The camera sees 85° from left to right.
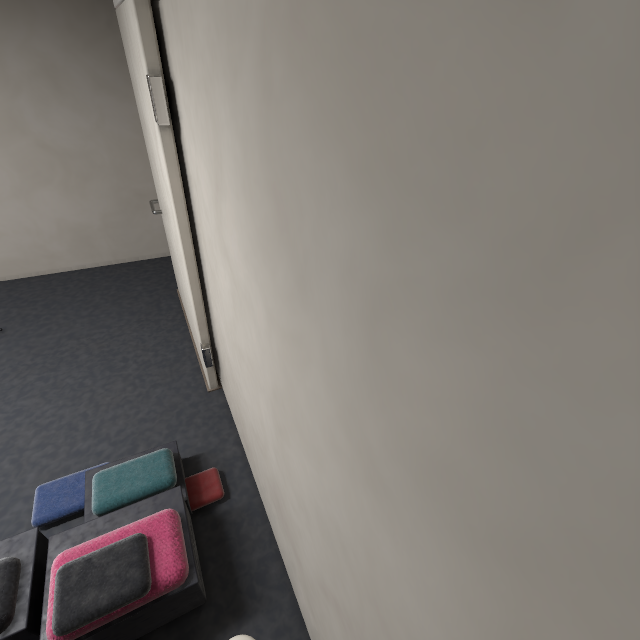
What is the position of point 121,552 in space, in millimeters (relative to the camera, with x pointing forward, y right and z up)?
(1285, -733, -858)

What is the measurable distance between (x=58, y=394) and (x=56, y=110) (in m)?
2.209

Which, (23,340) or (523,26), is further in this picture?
(23,340)

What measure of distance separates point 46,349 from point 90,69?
217.0 centimetres

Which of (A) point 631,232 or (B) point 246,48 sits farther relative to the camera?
(B) point 246,48

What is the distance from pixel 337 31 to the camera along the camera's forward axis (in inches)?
13.45

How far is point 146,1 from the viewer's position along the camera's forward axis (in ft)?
3.868

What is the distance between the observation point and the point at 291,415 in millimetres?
857

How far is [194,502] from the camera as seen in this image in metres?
1.753

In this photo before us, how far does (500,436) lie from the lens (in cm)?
27.4

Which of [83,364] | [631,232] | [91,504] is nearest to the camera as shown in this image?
[631,232]

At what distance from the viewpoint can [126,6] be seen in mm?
1378

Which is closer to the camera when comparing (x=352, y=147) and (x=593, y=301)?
(x=593, y=301)

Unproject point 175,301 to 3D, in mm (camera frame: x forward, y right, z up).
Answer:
(3161, -1311, 168)

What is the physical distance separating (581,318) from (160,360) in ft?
9.001

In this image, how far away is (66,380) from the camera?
2.380 meters

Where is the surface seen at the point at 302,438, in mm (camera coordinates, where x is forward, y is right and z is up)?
(813, -41, -277)

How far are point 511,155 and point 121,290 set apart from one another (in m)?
3.613

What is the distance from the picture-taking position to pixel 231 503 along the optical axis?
1.818 meters

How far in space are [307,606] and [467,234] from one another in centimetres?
155.5

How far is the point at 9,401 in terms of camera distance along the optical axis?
7.283ft

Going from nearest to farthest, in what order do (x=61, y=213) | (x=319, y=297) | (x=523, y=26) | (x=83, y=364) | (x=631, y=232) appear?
(x=631, y=232), (x=523, y=26), (x=319, y=297), (x=83, y=364), (x=61, y=213)

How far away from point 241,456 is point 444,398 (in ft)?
6.349
